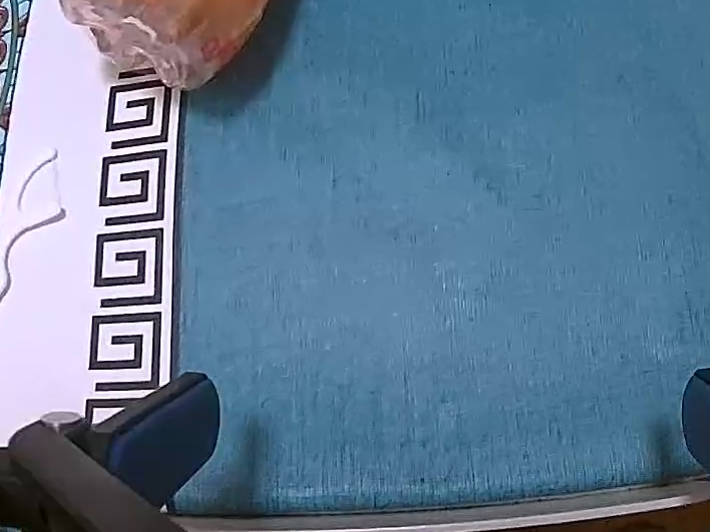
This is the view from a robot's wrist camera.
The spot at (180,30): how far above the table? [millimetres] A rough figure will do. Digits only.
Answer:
38
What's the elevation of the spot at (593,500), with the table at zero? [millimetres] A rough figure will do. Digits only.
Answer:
0
